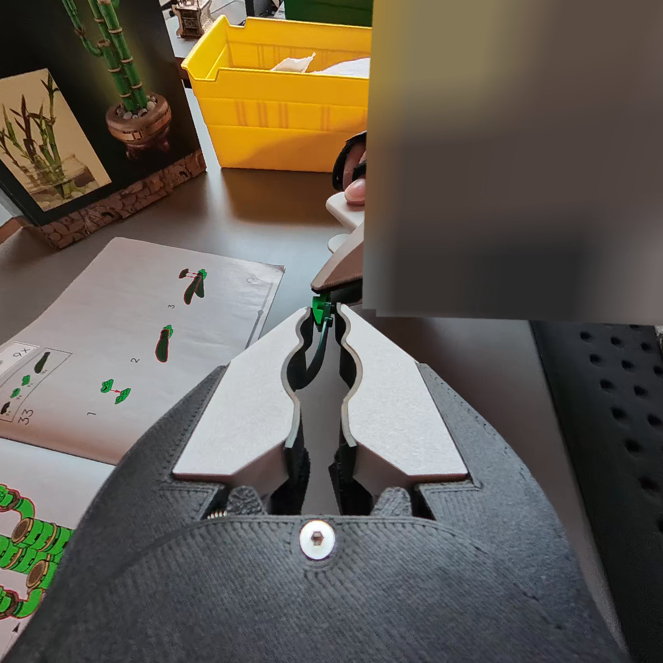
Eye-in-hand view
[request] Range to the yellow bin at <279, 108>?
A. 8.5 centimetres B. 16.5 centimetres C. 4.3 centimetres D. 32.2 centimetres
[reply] D
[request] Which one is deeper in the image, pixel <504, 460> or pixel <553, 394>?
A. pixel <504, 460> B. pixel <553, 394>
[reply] B
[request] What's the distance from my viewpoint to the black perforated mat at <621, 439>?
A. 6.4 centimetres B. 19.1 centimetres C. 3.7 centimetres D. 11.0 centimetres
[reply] B
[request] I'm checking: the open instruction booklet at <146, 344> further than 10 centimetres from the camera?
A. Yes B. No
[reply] A
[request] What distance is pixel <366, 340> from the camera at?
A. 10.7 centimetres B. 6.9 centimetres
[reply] A
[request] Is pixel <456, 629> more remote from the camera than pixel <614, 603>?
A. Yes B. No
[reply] B
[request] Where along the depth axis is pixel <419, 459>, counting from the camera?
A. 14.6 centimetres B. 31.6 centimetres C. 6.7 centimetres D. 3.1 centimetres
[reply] C
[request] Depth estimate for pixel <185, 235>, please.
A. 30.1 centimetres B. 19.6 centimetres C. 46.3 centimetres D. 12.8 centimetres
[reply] A
